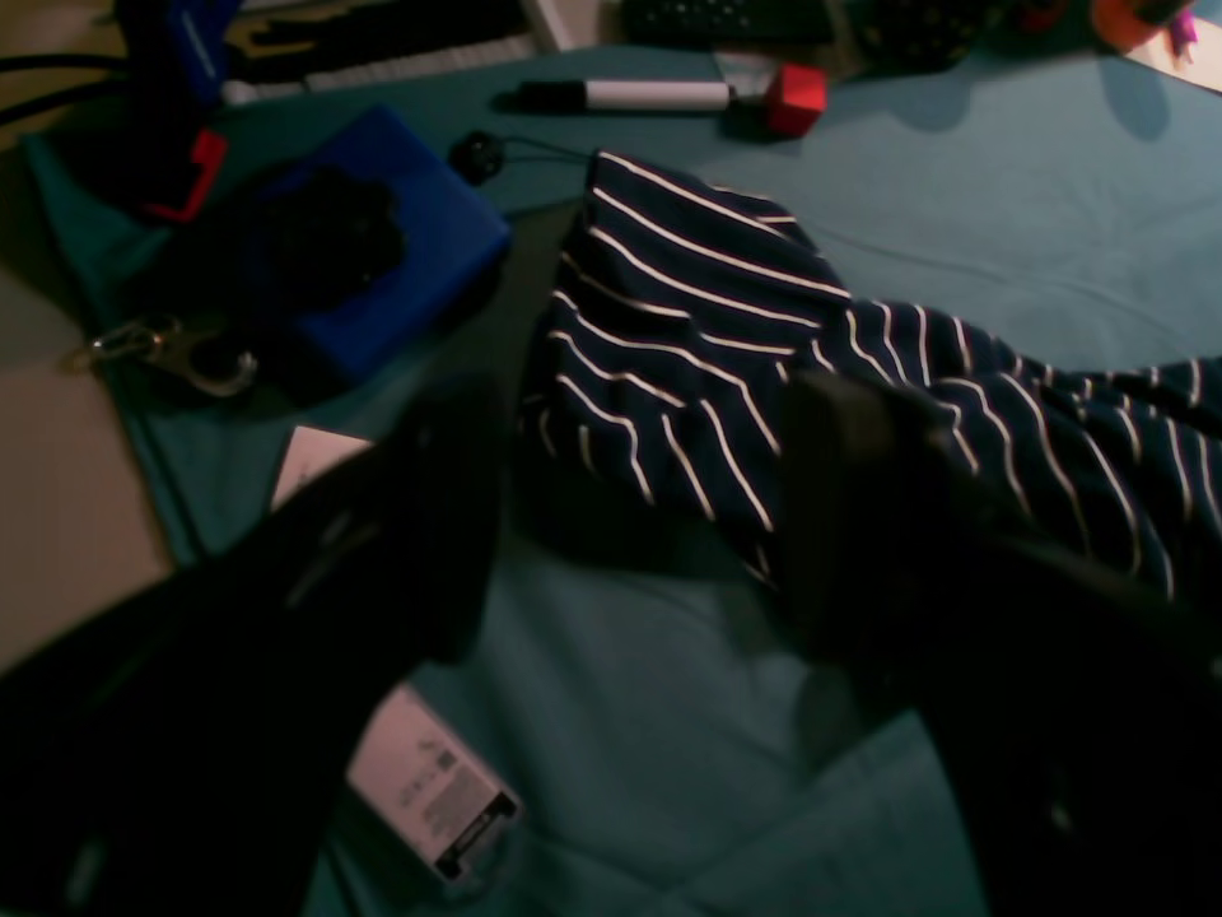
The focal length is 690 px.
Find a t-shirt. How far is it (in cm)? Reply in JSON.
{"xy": [696, 344], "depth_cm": 38.3}
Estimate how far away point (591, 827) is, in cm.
36.1
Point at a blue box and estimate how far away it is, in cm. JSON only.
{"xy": [444, 232], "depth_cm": 35.4}
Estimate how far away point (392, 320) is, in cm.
34.3
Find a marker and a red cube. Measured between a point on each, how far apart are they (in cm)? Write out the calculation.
Marker: at (646, 94), depth ≈ 43.2 cm
Red cube: at (798, 99), depth ≈ 44.5 cm
Offset in the image plane ≈ 9.8 cm
Depth offset = 44.5 − 43.2 = 1.3 cm
Distance = √(offset in the image plane² + depth offset²) = √(9.8² + 1.3²) = 9.9 cm
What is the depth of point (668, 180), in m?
0.396
